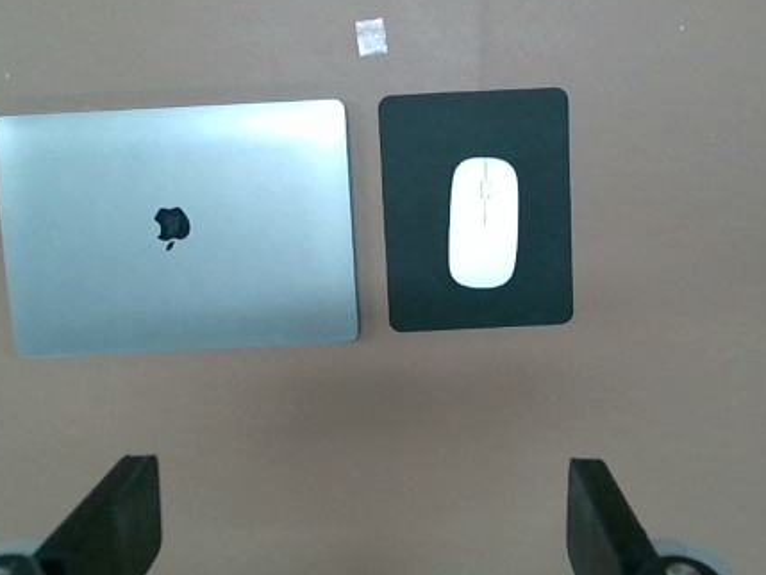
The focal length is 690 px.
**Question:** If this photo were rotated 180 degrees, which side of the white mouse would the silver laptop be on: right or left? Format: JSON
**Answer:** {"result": "right"}

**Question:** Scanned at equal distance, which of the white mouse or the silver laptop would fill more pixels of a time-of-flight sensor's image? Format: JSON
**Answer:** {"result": "the silver laptop"}

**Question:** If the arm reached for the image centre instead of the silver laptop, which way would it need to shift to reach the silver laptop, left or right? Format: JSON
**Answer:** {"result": "left"}

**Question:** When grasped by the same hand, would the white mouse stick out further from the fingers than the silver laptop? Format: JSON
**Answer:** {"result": "no"}

